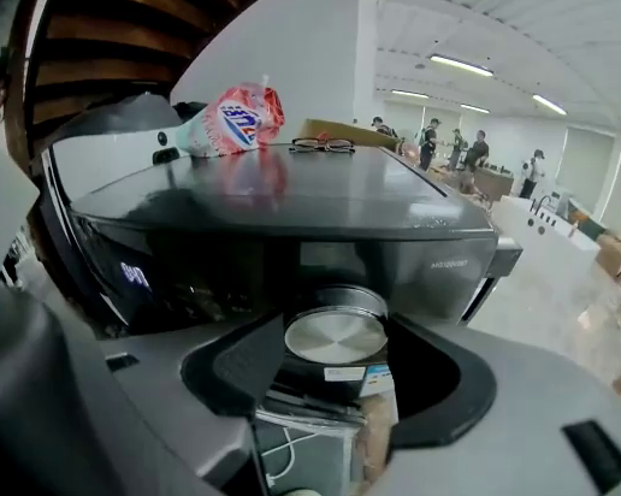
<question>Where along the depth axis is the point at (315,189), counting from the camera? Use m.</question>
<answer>Around 0.141 meters</answer>
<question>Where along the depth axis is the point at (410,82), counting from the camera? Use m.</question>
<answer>Around 3.320 meters</answer>
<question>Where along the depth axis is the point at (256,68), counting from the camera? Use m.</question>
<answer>Around 1.024 meters</answer>
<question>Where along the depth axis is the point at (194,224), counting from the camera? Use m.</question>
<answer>Around 0.116 meters</answer>
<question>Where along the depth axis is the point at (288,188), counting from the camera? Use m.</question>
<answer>Around 0.145 meters</answer>
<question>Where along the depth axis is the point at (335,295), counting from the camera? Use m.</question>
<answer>Around 0.112 meters</answer>
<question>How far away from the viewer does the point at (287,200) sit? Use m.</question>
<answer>Around 0.130 meters</answer>
